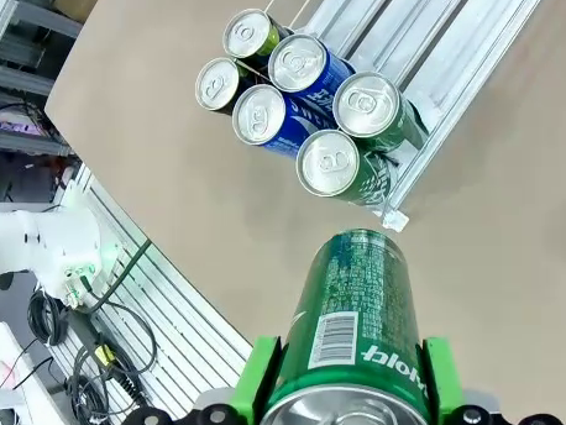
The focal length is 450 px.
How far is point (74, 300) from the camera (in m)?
0.76
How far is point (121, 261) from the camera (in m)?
0.79
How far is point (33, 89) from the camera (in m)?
1.42
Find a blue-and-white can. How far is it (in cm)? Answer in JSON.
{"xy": [273, 121], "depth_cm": 35.4}
